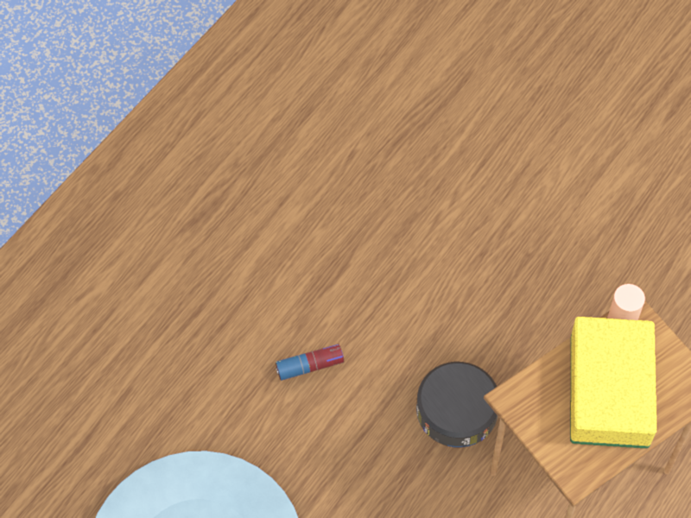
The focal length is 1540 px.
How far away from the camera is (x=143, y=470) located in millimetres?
1558

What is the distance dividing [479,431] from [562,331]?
16.2 centimetres

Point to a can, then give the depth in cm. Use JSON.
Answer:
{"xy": [456, 404], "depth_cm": 156.8}

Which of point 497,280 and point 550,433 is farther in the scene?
point 497,280

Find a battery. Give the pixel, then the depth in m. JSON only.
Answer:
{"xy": [309, 362], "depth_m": 1.610}

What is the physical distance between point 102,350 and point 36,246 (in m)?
0.151

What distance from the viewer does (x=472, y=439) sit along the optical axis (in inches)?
61.55

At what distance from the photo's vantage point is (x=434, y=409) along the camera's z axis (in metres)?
1.566

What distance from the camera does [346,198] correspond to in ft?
5.665

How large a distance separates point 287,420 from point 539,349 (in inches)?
10.97

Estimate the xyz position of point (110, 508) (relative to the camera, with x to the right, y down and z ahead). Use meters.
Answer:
(-0.236, 0.251, 1.540)

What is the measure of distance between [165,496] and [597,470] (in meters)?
0.453

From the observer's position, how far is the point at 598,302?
5.447 ft

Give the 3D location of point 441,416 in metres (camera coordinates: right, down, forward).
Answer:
(0.098, 0.160, 1.562)

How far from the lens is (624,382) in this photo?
135.5 cm

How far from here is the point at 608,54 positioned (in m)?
1.815

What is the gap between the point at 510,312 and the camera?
5.432ft

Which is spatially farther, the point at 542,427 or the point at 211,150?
the point at 211,150

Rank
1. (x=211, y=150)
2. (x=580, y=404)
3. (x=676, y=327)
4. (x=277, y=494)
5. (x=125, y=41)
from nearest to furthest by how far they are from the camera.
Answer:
(x=580, y=404) < (x=277, y=494) < (x=676, y=327) < (x=211, y=150) < (x=125, y=41)
